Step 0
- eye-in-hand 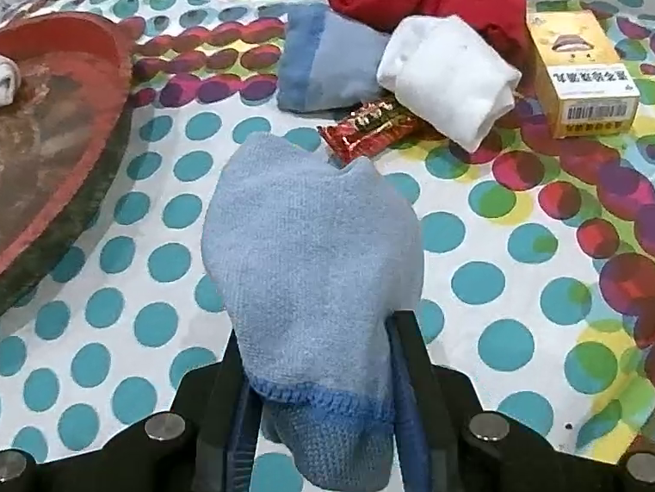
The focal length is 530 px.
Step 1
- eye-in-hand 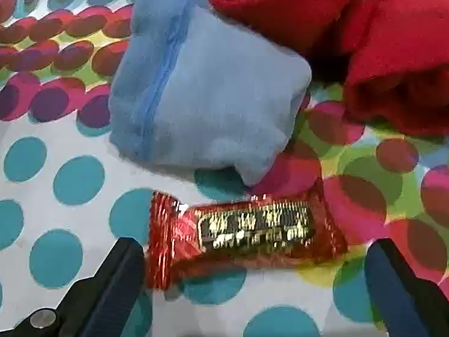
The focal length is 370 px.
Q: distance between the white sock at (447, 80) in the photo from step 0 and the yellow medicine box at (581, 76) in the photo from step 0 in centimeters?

8.4cm.

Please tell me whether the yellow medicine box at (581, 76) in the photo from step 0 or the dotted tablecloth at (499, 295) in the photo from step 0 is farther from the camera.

The yellow medicine box.

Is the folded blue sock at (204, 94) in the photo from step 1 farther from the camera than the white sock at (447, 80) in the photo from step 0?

No.

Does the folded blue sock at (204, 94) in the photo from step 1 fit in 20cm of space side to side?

Yes.

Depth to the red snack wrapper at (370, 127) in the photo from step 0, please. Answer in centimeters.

28.2cm.

